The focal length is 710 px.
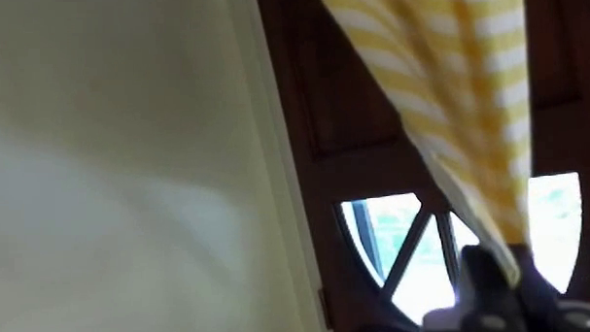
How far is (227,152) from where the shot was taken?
5.570 feet

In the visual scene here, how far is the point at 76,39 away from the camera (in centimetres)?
151.3

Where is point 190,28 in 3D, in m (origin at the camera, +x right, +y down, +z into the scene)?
(-0.232, -0.312, 1.676)

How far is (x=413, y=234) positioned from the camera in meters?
1.420

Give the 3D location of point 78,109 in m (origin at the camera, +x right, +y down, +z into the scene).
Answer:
(-0.429, -0.112, 1.491)

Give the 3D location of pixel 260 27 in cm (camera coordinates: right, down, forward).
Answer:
(-7.5, -32.1, 169.0)

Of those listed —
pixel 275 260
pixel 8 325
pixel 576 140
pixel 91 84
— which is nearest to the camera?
pixel 576 140

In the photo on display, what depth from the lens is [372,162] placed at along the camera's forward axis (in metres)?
1.477

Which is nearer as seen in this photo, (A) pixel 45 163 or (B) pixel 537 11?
(B) pixel 537 11

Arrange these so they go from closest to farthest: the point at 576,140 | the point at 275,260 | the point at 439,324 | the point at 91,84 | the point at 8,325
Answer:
the point at 439,324 → the point at 576,140 → the point at 8,325 → the point at 91,84 → the point at 275,260

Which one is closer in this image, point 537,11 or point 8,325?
point 537,11

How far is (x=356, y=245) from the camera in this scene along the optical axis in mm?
1566

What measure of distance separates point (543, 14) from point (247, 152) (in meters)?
0.842

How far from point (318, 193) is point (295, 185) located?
0.320 feet

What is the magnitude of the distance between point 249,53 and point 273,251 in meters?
0.477

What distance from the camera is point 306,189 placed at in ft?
5.426

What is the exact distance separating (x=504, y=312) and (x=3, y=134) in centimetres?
139.7

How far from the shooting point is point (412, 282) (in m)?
1.448

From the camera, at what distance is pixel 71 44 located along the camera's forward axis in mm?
1506

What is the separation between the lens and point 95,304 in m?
1.456

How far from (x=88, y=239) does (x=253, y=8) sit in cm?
64.2

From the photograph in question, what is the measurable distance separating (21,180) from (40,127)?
0.360 feet
